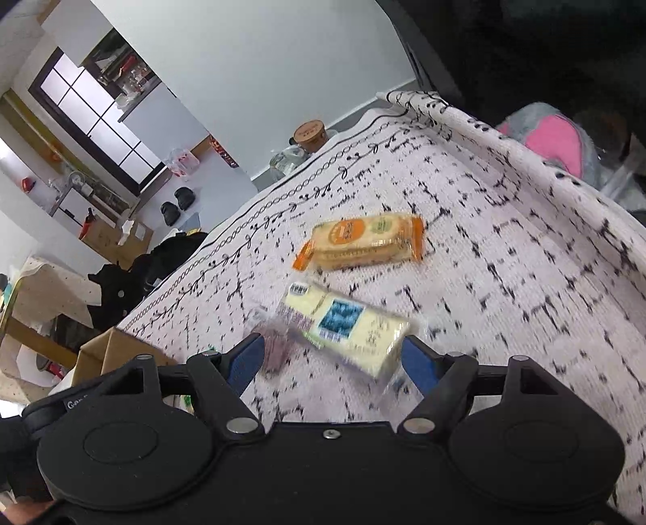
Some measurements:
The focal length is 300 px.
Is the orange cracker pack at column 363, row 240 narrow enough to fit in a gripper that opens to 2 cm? No.
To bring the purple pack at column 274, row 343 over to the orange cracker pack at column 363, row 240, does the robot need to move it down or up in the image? up
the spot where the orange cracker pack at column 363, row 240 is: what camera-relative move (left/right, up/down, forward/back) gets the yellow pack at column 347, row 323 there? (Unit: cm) 1.3 to the right, 5.6 up, 2.4 forward
